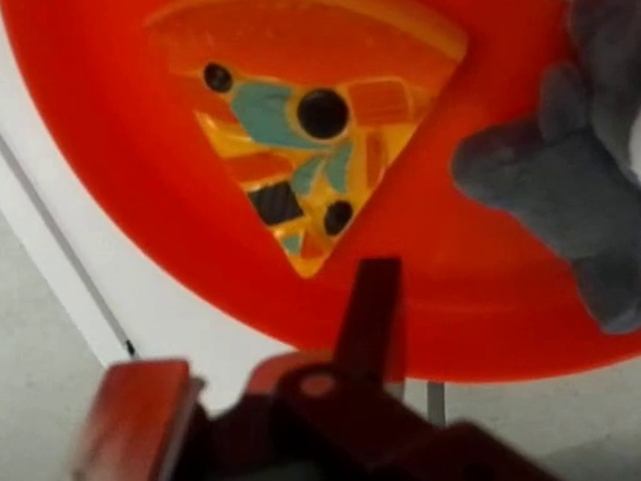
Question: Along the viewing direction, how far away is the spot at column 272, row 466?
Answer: 11.6 cm

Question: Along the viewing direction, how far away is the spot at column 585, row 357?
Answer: 20.6 cm

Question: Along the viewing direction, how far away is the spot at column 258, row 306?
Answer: 21.9 cm

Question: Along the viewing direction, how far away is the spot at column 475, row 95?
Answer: 19.8 cm

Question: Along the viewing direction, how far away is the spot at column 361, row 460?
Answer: 10.0 cm

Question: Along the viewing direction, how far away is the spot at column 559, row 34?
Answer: 18.8 cm

